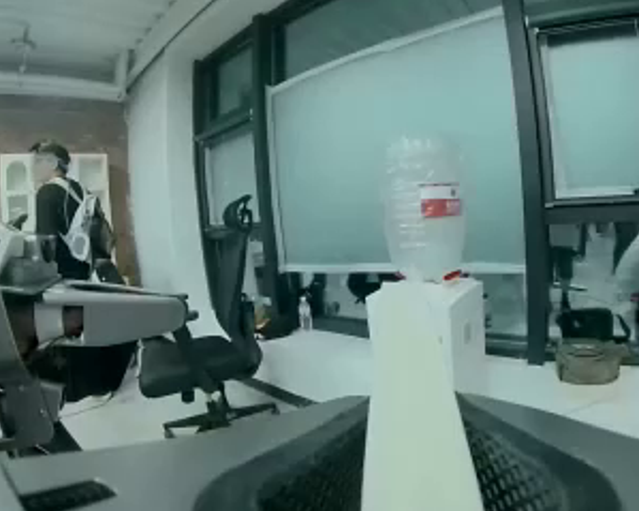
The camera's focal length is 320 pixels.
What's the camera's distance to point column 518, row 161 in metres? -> 1.15 m
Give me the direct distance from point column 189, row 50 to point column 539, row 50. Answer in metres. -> 2.80 m
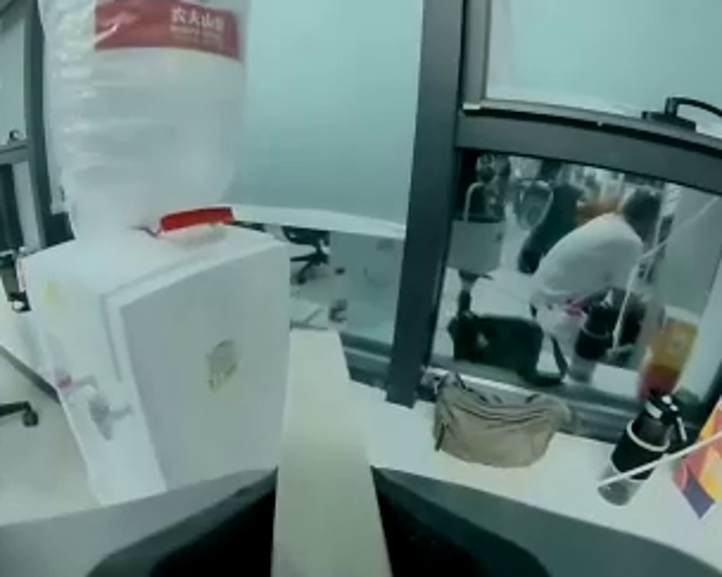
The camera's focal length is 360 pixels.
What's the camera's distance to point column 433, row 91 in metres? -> 0.65 m
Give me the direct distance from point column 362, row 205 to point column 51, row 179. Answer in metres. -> 1.51 m
